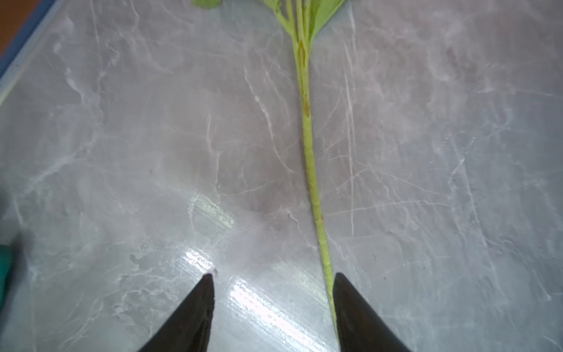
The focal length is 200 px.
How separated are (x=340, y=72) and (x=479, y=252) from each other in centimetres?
17.6

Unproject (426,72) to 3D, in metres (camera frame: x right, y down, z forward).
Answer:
(0.121, -0.076, 0.157)

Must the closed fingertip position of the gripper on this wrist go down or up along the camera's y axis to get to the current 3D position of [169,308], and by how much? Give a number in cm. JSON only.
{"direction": "down", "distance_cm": 4.7}

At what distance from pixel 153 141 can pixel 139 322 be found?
0.130 m

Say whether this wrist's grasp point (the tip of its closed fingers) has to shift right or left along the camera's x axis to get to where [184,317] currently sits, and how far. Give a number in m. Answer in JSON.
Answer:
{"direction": "left", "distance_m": 0.030}

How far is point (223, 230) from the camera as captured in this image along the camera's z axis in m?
0.153

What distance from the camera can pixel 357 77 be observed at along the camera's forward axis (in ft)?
0.511

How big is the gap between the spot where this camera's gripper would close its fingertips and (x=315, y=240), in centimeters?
6.7

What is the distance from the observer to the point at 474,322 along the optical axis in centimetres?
15.9

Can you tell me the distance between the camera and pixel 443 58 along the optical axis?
6.22 inches

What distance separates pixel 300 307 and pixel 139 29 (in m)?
0.237

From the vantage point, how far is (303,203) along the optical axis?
0.506ft

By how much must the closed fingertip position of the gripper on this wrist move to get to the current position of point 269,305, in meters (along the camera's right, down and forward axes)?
(-0.005, 0.047, 0.058)

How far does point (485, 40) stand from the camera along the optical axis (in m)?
0.159

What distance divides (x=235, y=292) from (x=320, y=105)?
0.152 m

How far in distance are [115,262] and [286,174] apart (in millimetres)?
144

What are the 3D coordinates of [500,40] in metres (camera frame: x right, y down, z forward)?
(0.182, -0.100, 0.160)

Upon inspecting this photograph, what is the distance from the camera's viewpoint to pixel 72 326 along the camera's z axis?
0.149m

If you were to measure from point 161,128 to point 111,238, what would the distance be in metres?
0.087

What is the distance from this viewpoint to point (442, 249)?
15.8 centimetres

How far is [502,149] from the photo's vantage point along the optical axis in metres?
0.159

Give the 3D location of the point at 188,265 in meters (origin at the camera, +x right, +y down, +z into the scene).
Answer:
(-0.067, 0.067, 0.152)
